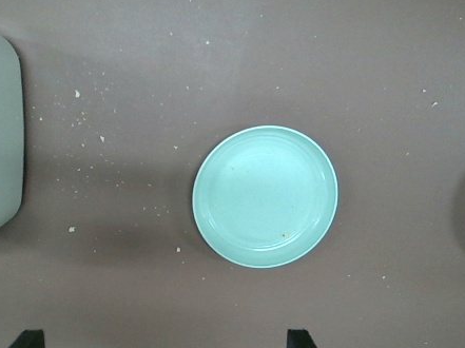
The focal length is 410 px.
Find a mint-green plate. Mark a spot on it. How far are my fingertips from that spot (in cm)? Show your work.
Where the fingertips would meet: pixel (167, 338), depth: about 16.4 cm
Mint-green plate: pixel (266, 185), depth: about 56.3 cm
Forward = object depth - fingertip depth = 56.3 - 16.4 = 39.9 cm
Right of the fingertips: about 11.1 cm
Down from the fingertips: about -6.1 cm
Straight-line distance = sqrt(forward^2 + right^2 + down^2) = sqrt(39.9^2 + 11.1^2 + (-6.1)^2) = 41.9 cm
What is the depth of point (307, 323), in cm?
62.0
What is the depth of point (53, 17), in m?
0.507
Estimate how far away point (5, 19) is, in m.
0.504
